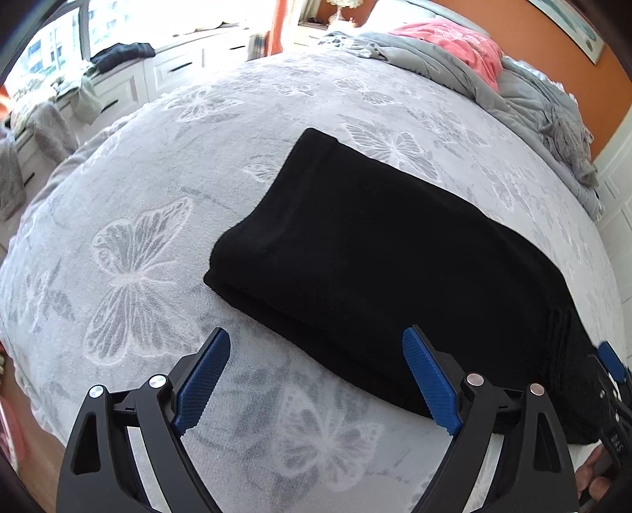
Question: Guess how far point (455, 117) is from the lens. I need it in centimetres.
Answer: 44.4cm

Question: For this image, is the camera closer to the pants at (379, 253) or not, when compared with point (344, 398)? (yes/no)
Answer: no

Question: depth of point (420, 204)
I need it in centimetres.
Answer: 19.0cm

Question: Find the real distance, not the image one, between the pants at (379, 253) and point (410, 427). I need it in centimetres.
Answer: 12.4cm

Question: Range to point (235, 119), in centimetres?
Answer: 23.6cm

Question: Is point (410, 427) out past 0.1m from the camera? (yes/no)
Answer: yes

